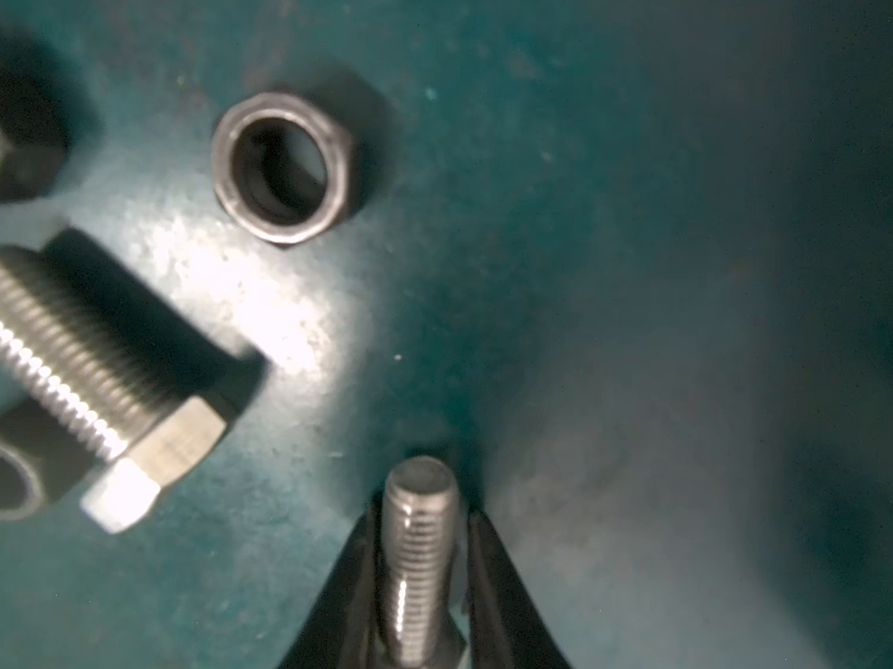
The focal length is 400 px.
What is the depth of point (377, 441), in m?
0.091
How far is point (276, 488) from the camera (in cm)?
9.6
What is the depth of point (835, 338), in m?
0.079
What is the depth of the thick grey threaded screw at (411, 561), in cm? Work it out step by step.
True size ~ 1.3 cm
Edge pixels: (383, 560), (449, 564)
Size in the image = sqrt((449 - 383)**2 + (564 - 560)**2) = 66 px
Depth = focal length * true size / size in the image = 400 * 1.3 / 66 = 7.9 cm
